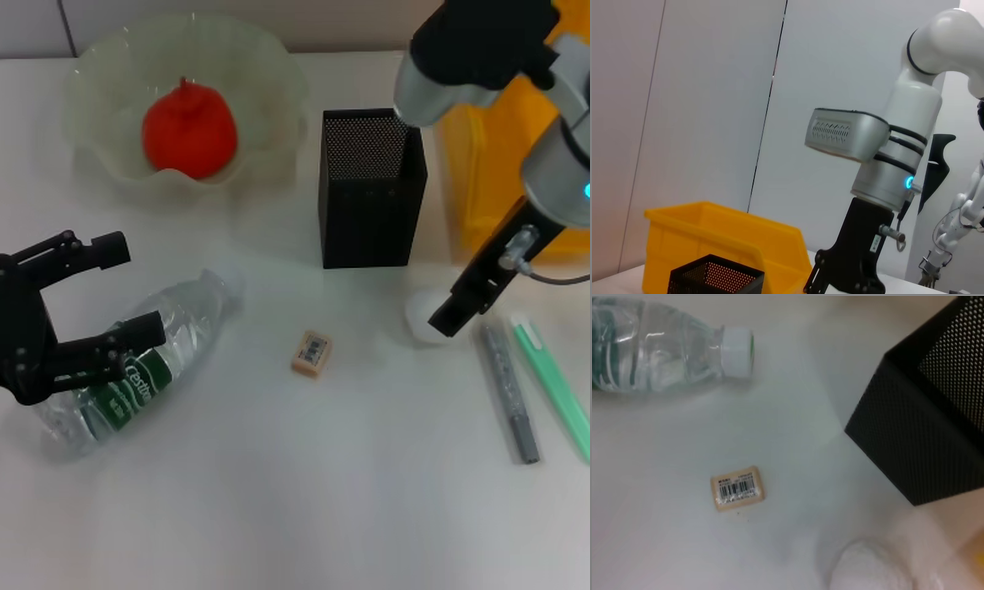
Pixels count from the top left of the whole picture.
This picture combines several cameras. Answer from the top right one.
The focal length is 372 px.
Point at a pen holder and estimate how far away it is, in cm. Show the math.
Position in the image: (715, 275)
Edge pixels: (670, 274), (764, 274)
Size in pixels = 764 − 670 = 94 px
True size ≈ 9.8 cm
Depth = focal length × true size / size in pixels = 372 × 9.8 / 94 = 38.8 cm
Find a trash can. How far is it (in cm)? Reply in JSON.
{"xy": [715, 235], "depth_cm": 47.2}
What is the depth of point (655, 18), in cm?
56.3
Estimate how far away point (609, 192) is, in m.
0.546
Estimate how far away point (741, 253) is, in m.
0.460
